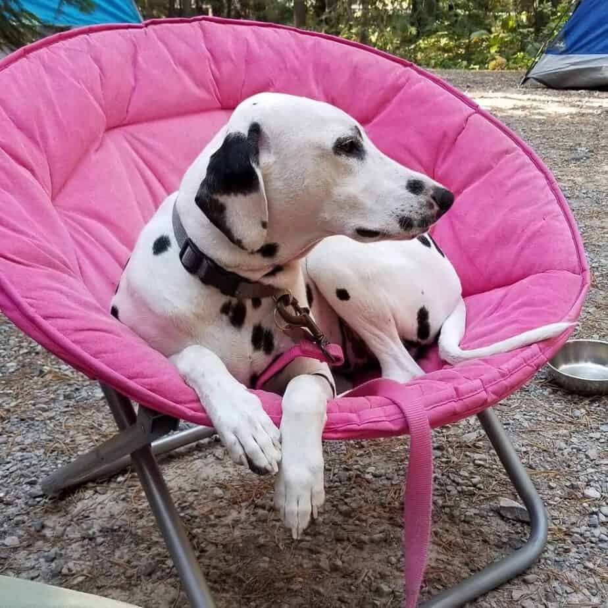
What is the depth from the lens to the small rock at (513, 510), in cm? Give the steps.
Edge pixels: (497, 504), (529, 517)
Physical size parallel to the image plane ≈ 10.8 cm
Size in the image = √((529 − 497)² + (517 − 504)²) = 35 px
Focal length ≈ 750 px
Distance from the camera = focal length × physical size ÷ size in the image = 750 × 10.8 ÷ 35 = 231.4 cm
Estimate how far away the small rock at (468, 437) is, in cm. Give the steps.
Edge pixels: (460, 440), (478, 435)
Physical size parallel to the image plane ≈ 6.8 cm
Size in the image = √((478 − 460)² + (440 − 435)²) = 19 px
Distance from the camera = focal length × physical size ÷ size in the image = 750 × 6.8 ÷ 19 = 268.4 cm
